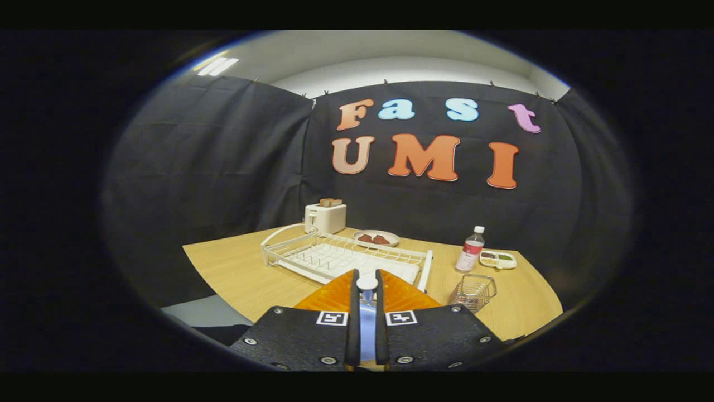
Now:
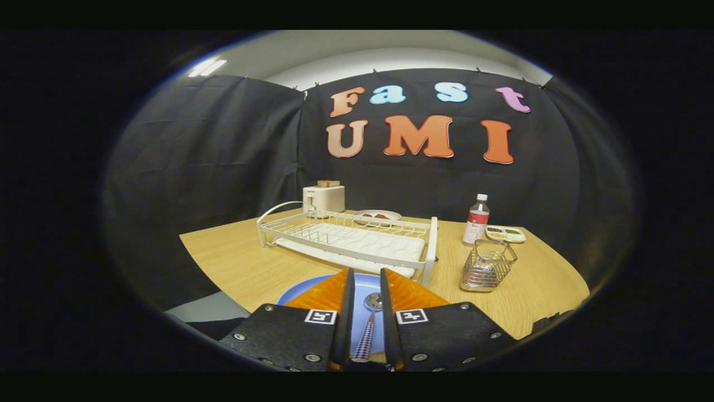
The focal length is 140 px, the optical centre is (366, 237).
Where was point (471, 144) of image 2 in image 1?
[476, 168]
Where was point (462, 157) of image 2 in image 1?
[465, 181]
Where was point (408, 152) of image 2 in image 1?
[412, 173]
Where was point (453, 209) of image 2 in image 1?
[451, 232]
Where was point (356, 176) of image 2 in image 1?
[359, 195]
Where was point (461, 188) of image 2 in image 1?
[461, 212]
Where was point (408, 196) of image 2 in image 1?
[409, 218]
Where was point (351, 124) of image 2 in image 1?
[358, 139]
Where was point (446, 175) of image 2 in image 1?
[447, 199]
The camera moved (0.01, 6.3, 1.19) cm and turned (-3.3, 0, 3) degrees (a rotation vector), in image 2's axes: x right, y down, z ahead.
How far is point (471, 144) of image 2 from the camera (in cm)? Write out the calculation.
In image 1: (476, 168)
Lens distortion: too large to triangulate
Depth ≈ 50.2 cm
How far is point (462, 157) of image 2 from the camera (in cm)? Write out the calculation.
In image 1: (465, 181)
Lens distortion: too large to triangulate
Depth ≈ 54.9 cm
